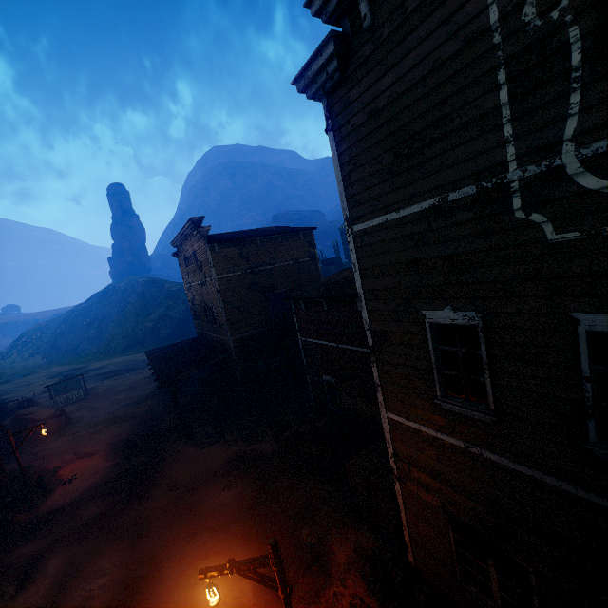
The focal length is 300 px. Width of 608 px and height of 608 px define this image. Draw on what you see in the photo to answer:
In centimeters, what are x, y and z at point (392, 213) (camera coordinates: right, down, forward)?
(152, -155, 519)

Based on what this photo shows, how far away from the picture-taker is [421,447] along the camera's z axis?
599 cm

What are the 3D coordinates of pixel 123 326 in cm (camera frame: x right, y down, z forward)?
(-3631, 448, 6100)

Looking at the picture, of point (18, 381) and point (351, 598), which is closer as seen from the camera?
point (351, 598)

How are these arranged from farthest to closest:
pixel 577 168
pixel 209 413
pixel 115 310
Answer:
pixel 115 310, pixel 209 413, pixel 577 168

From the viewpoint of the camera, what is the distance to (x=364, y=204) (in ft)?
18.8

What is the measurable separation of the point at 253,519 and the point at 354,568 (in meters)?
4.14

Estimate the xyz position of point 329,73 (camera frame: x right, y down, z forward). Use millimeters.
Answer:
(447, -4088, 5395)

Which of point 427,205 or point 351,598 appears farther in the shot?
point 351,598

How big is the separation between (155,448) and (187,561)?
9257mm

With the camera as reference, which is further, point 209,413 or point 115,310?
point 115,310

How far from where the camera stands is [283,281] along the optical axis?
2141 cm

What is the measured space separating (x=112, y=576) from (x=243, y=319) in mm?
12912

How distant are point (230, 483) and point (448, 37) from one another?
15468 mm

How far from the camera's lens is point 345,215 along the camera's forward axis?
6.18 m

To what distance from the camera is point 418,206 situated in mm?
4754

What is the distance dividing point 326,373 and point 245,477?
5750mm

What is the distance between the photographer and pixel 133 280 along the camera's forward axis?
2987 inches

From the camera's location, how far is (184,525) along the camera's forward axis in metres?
11.4

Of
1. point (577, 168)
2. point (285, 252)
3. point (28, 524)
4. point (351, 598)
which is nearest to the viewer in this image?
point (577, 168)

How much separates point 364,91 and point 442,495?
7.45 m

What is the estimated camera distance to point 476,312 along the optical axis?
14.3ft

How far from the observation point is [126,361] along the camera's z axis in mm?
46906
